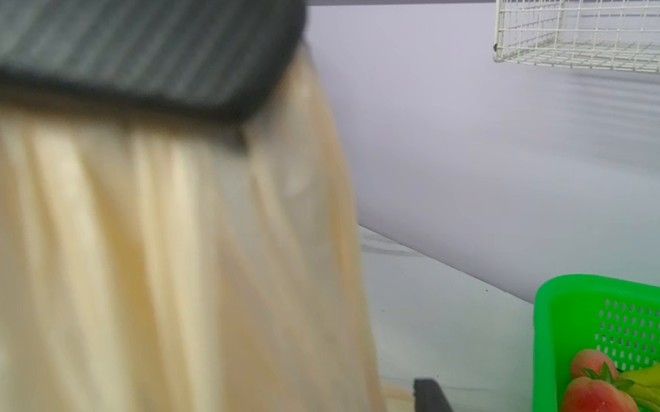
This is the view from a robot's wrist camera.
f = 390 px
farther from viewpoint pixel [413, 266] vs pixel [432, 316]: pixel [413, 266]
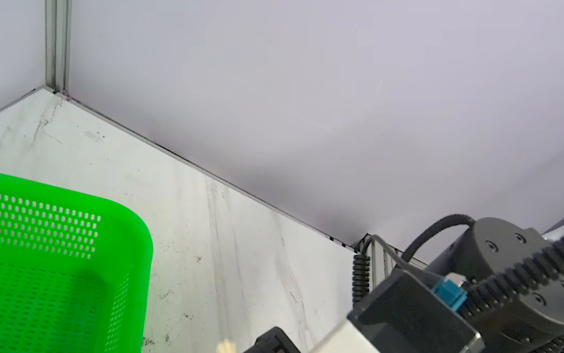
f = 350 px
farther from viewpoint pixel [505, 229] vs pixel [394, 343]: pixel [505, 229]
